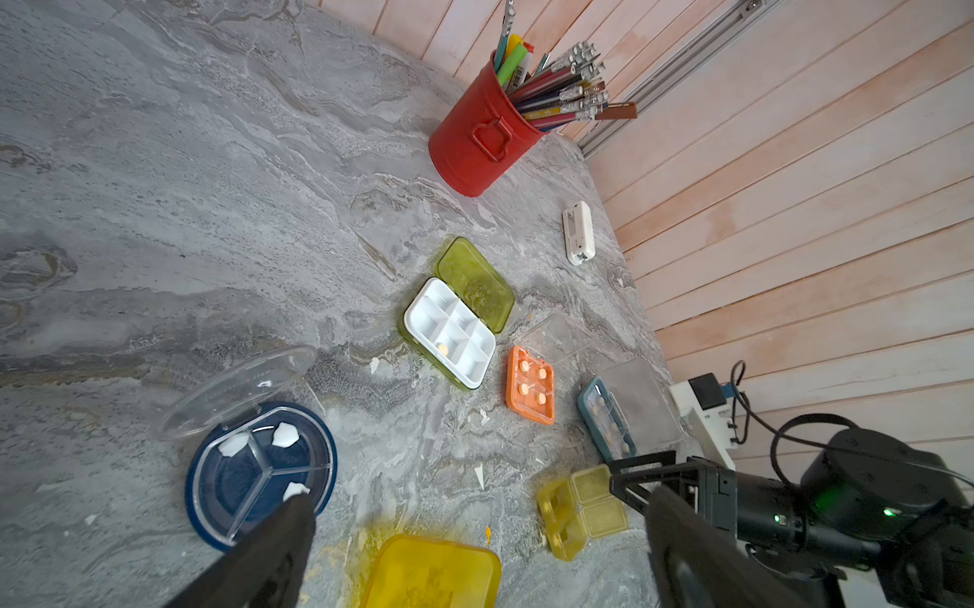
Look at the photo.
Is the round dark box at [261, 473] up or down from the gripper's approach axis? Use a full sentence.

In the end effector's frame, pointing straight at the round dark box at [261, 473] requires the gripper to move down.

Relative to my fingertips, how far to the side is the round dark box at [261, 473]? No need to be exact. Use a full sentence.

In the left-right direction, the round dark box at [261, 473] is displaced from the claw by 121 mm left.

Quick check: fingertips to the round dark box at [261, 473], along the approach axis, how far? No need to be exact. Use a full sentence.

Along the gripper's pointing direction, the round dark box at [261, 473] lies ahead of the fingertips by 69 mm.

